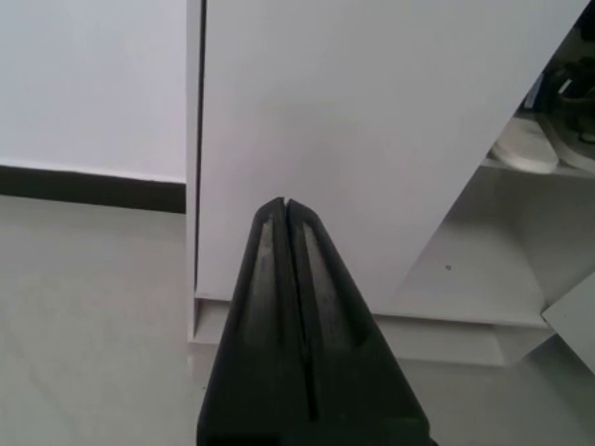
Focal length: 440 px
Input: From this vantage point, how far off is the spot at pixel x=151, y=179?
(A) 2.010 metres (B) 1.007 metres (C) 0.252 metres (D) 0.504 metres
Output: D
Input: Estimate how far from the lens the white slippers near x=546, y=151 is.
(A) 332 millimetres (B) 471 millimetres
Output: A
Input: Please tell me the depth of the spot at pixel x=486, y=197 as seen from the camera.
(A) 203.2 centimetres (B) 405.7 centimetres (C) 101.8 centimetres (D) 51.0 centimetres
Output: D
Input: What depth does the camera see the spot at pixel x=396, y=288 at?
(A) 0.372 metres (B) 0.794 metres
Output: A
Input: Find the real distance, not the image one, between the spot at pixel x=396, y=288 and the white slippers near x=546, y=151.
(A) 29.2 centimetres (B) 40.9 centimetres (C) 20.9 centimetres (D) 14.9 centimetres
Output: D
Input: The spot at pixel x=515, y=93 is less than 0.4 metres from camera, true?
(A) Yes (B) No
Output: A
